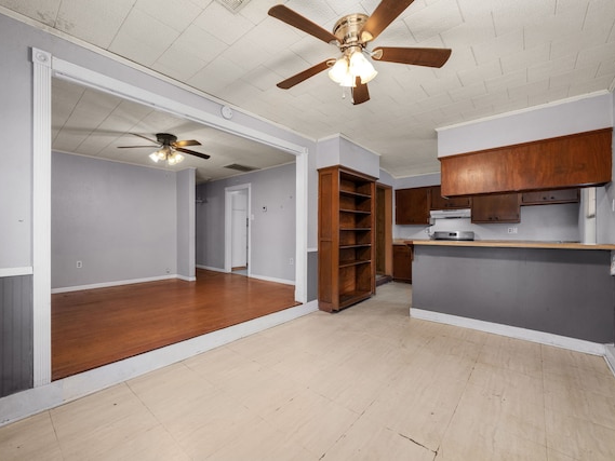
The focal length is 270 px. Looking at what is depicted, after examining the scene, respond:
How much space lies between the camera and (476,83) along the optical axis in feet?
8.70

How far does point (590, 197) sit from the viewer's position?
11.5 ft

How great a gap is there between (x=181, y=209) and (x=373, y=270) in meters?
4.38

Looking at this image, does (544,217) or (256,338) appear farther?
(544,217)

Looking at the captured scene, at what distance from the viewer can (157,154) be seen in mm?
4125

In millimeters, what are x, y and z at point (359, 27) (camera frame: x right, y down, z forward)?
(333, -1314, 1736)

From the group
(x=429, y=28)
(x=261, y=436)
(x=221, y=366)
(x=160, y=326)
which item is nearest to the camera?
(x=261, y=436)

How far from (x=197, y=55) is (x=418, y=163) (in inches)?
183

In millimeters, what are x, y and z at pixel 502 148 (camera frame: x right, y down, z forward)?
(2368, -1002, 3317)

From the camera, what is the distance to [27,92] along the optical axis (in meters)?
1.75

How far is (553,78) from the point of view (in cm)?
256

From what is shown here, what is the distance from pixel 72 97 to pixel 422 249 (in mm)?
4567

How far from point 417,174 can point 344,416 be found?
582cm

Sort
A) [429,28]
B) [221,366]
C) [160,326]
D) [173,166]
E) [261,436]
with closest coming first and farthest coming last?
[261,436], [429,28], [221,366], [160,326], [173,166]

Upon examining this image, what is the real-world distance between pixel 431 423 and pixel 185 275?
5.47 metres

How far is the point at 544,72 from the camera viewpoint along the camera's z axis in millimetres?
2475

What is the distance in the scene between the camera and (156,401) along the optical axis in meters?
1.89

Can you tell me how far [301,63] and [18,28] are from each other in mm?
1952

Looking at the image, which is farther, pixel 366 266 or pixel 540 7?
pixel 366 266

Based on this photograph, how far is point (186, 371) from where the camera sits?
2292mm

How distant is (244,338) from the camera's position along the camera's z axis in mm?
3006

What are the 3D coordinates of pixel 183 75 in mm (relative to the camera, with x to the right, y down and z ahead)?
(-1154, -1441, 2448)

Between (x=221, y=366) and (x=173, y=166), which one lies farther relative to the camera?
(x=173, y=166)
